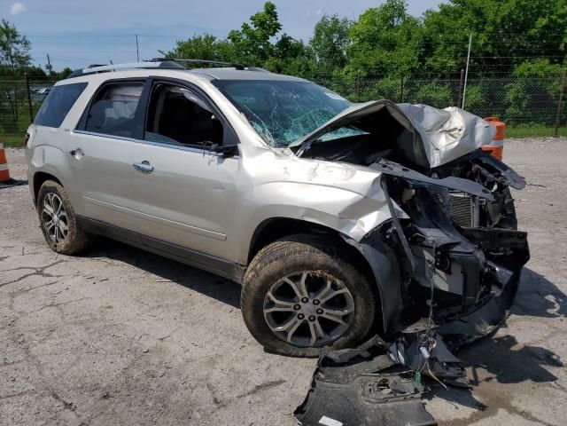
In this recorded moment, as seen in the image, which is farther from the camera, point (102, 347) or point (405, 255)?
point (102, 347)

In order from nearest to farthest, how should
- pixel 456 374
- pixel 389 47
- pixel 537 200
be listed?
1. pixel 456 374
2. pixel 537 200
3. pixel 389 47

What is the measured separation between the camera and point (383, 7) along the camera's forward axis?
34250 mm

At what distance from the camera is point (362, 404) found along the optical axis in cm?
266

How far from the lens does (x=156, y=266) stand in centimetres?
492

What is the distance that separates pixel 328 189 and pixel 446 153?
93 centimetres

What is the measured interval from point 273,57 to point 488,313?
73.5 feet

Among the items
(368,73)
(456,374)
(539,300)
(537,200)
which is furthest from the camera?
(368,73)

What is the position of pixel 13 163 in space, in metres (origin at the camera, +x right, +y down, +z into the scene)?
(-6.24, -1.14, 11.28)

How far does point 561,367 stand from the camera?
3.08 metres

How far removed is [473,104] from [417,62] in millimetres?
6573

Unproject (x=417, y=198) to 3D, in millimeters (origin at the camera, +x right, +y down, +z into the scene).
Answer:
(818, -89, 2975)

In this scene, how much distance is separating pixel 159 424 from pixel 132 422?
16 centimetres

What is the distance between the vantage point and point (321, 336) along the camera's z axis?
3174 mm

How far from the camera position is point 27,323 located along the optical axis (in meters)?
3.78

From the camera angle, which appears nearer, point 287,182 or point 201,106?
point 287,182

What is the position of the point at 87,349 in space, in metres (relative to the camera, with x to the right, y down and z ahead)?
(-1.37, 0.95, 3.39)

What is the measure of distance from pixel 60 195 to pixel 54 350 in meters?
2.00

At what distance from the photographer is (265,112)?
12.1ft

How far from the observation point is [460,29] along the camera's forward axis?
21.7m

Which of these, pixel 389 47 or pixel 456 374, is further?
pixel 389 47

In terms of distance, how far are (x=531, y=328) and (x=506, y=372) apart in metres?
0.69

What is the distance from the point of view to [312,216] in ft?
9.70
